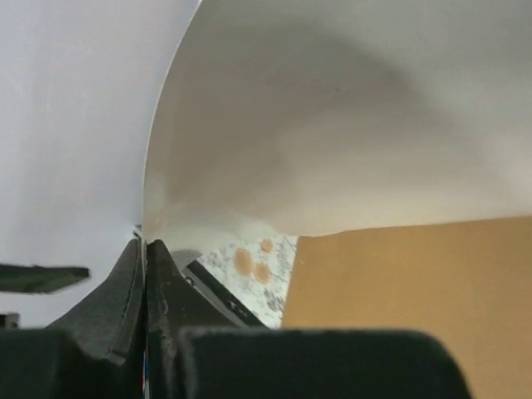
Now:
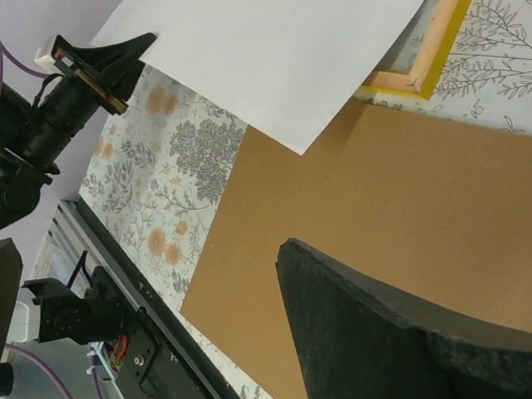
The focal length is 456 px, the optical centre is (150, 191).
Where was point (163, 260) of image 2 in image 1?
[252, 280]
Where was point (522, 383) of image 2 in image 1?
on the gripper
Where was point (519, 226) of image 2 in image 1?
out of view
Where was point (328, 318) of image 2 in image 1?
on the gripper
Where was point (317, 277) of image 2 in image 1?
on the gripper
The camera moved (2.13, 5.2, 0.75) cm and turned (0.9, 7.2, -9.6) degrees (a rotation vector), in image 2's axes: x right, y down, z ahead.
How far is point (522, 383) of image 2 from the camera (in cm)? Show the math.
Same point in image 1: it moves with the camera, so can't triangulate
Depth ~ 5.1 cm
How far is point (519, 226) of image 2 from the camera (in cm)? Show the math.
Same point in image 1: out of view, so can't triangulate
Depth ~ 32.1 cm
